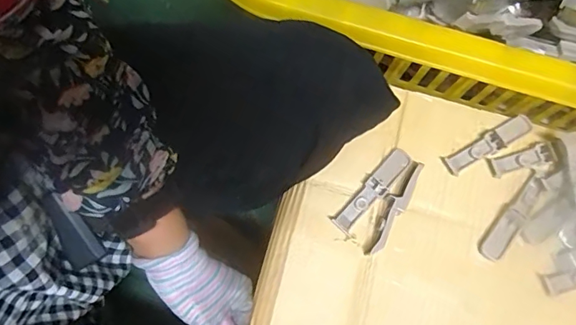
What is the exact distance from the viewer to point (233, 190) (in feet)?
2.264

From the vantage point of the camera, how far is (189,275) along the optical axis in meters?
0.390

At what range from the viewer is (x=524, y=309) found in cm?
43.3

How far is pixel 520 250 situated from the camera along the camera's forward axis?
44.5 cm

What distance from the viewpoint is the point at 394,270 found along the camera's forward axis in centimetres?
43.2

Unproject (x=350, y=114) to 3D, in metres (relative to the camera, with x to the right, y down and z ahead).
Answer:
(0.089, -0.070, 0.676)

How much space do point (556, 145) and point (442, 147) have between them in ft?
0.347

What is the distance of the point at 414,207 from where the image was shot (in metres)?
0.451

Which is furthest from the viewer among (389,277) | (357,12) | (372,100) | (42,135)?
(372,100)

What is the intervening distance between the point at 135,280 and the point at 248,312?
0.313 m

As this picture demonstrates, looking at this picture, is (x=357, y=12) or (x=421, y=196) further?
(x=421, y=196)

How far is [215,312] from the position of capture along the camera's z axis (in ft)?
1.281

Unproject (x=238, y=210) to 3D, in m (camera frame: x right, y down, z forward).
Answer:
(-0.073, 0.070, 0.684)

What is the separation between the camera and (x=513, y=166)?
459 mm

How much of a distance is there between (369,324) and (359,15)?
26.3 centimetres

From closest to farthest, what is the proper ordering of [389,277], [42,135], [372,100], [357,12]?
[42,135], [357,12], [389,277], [372,100]

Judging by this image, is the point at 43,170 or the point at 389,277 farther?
the point at 389,277

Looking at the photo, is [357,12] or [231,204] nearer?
[357,12]

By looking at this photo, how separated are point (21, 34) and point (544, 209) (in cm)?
45.8

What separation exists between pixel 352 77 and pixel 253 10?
1.003 feet

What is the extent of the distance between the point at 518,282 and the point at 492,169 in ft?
0.347

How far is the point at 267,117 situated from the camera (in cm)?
69.9

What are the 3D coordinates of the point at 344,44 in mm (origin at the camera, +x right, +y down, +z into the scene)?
(79, -166, 656)
